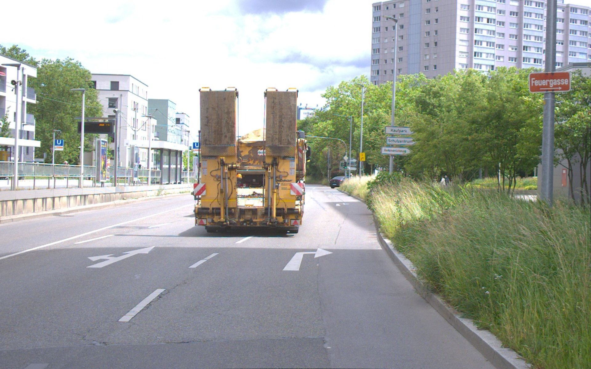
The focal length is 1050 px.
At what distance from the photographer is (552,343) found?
7.70 m

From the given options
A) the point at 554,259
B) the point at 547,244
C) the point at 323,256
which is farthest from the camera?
the point at 323,256

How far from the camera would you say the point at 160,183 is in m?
61.0

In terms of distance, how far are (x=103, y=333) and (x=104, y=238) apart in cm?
1391

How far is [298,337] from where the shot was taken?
1001cm

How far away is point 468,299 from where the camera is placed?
10594 millimetres

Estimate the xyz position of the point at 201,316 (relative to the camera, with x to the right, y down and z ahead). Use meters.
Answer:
(-0.98, 1.44, 11.20)

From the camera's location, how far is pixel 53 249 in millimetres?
20019

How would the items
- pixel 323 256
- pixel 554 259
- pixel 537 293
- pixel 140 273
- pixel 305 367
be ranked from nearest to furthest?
pixel 305 367
pixel 537 293
pixel 554 259
pixel 140 273
pixel 323 256

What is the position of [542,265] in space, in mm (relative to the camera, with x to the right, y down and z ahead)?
(2413, 812, 10216)

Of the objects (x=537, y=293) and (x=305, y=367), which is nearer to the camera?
(x=305, y=367)

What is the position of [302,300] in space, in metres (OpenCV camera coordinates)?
(0.11, 1.44, 12.74)

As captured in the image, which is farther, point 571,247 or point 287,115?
point 287,115

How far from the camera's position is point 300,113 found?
79.4 ft

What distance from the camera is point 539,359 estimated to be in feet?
24.3

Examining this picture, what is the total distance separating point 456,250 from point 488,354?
3503 mm

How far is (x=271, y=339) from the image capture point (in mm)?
9719

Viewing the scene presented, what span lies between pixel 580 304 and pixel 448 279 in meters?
4.06

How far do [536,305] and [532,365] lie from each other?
1186 mm

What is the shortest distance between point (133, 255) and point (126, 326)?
8532 mm

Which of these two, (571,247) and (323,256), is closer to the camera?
(571,247)

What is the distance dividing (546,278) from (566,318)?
4.82 feet

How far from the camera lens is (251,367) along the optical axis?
8.28 metres
